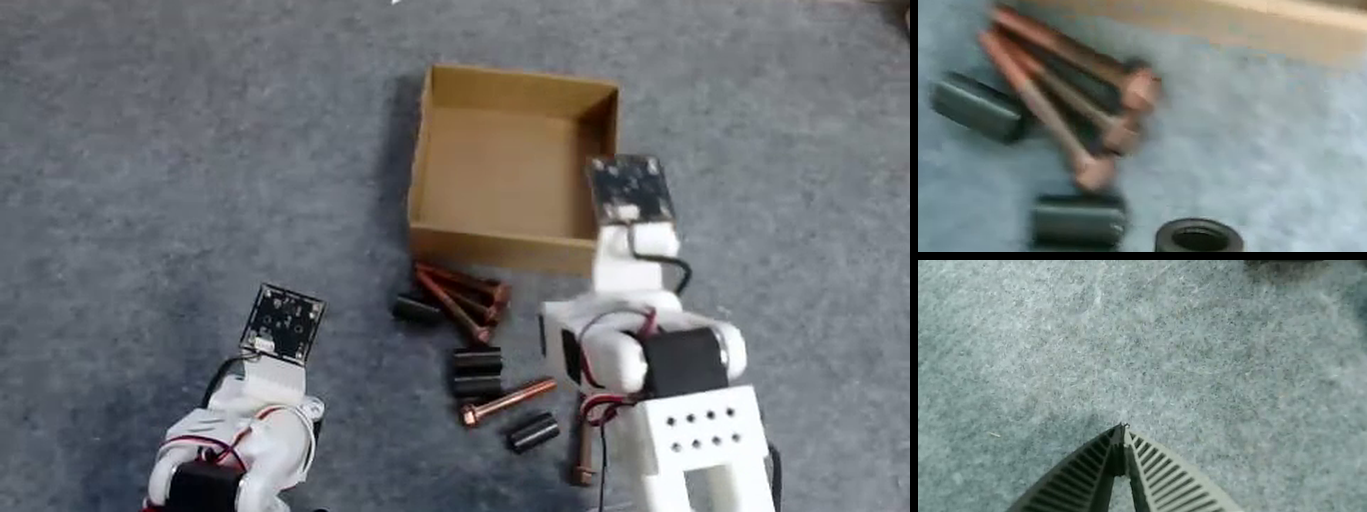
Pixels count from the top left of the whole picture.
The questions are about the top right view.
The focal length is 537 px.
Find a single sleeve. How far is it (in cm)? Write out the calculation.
Position in the image: (976, 106)
Edges: (970, 128), (991, 88)
Span in the image = √((991 − 970)² + (128 − 88)²) = 45 px
Real span ≈ 1.7 cm
Distance = focal length × real span / span in the image = 537 × 1.7 / 45 = 20.3 cm
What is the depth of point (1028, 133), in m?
0.219
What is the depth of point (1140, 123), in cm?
21.5
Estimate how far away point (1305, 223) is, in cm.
21.2
